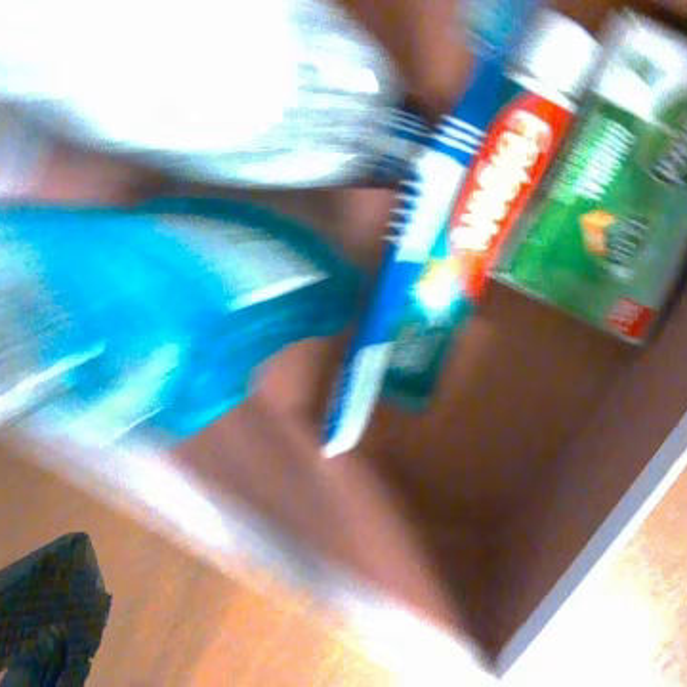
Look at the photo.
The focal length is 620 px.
Operator: I need the offset from my fingertips to the toothpaste tube near <554, 60> along my own left/right, up/down and forward/back axes. Give it in centimetres. Reply in plain English.
Robot: Should be 4.8 cm to the right, 6.7 cm up and 14.5 cm forward.
